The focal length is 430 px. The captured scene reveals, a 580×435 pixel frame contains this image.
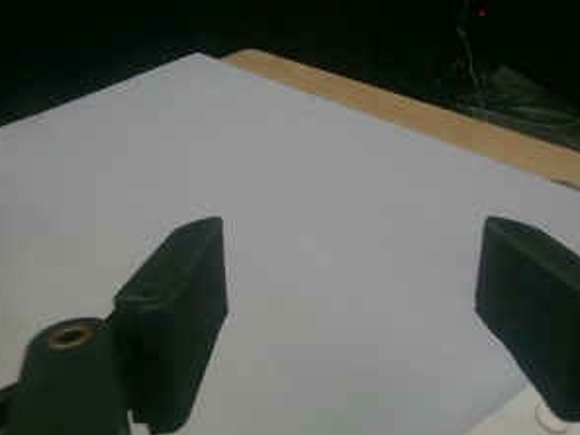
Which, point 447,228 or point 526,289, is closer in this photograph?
point 526,289

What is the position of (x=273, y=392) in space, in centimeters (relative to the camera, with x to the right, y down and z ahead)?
(-0.9, 10.1, 24.5)

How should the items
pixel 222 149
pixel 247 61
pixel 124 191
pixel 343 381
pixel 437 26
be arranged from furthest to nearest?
pixel 437 26, pixel 247 61, pixel 222 149, pixel 124 191, pixel 343 381

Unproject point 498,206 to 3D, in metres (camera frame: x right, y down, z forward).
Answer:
(0.176, -0.009, 0.351)

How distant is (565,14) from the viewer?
142.6 cm

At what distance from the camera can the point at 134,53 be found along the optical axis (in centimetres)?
77.6

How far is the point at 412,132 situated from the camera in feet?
1.475

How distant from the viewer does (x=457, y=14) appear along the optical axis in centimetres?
183.5

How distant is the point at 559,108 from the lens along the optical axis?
168.3cm

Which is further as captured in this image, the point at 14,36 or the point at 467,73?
the point at 467,73

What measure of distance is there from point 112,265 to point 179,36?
2.146 ft

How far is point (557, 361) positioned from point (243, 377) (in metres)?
0.208

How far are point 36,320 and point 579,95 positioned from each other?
1631 millimetres

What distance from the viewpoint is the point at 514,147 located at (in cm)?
42.6

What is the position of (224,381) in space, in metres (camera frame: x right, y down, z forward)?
(-0.038, 0.097, 0.252)

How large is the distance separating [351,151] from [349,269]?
0.157 metres

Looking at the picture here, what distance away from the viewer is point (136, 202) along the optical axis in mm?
388

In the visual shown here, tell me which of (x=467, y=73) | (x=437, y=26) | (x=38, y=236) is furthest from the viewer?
(x=467, y=73)

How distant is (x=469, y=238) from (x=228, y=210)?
0.654ft

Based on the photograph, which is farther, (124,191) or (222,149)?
(222,149)

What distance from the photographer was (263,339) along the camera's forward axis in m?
0.271

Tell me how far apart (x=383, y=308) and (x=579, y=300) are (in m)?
0.221

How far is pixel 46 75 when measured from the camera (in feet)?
2.206
